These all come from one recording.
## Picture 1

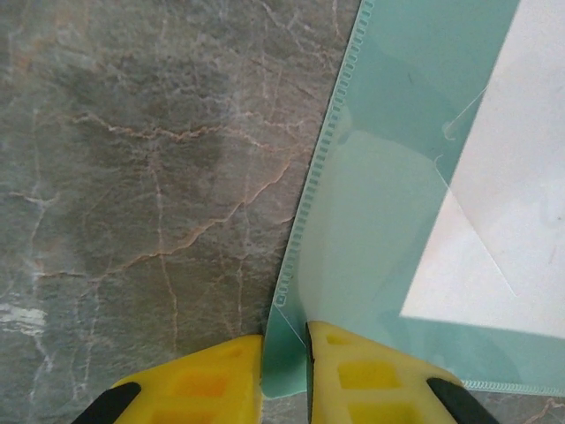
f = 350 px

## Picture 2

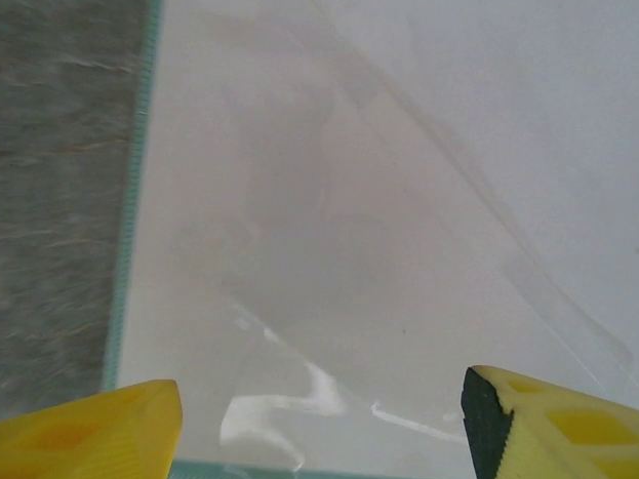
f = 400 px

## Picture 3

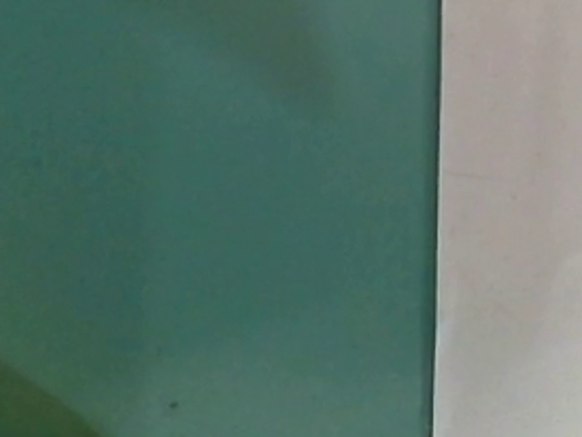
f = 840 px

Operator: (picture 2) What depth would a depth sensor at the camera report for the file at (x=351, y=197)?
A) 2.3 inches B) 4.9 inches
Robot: B
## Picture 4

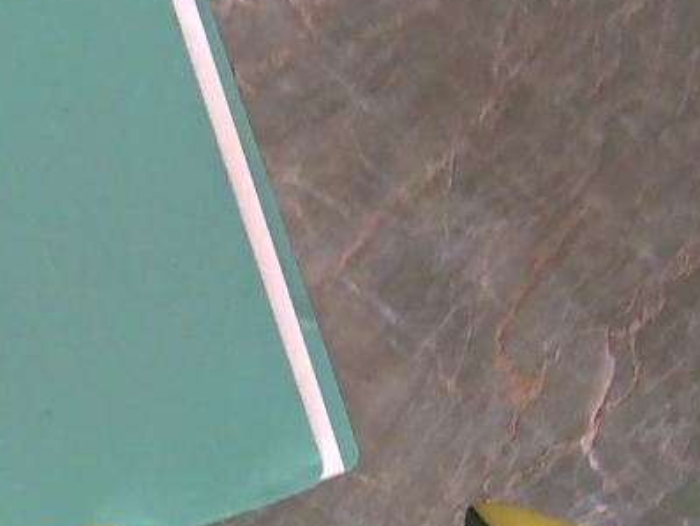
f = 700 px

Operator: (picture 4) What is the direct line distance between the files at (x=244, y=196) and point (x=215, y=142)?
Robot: 0.8 inches
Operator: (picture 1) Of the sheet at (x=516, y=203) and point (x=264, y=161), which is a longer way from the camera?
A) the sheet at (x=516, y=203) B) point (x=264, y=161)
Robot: A
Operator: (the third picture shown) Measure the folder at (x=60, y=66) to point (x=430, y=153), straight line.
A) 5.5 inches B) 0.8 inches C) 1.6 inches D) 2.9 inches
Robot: C
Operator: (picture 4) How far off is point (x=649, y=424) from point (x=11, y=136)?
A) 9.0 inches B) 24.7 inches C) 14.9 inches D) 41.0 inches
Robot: A
